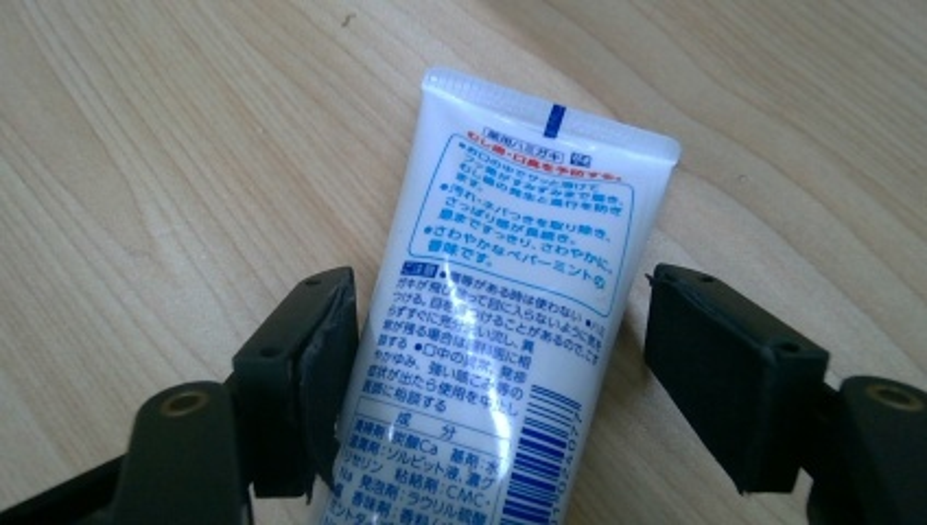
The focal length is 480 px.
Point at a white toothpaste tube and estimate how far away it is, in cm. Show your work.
Position in the image: (536, 187)
Endpoints: (375, 293), (609, 351)
Size in pixels = √((609 − 375)² + (351 − 293)²) = 241 px
Physical size ≈ 4.5 cm
Depth = focal length × physical size / size in pixels = 480 × 4.5 / 241 = 9.0 cm
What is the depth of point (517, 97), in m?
0.109
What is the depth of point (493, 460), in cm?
7.6
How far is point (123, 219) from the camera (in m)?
0.112
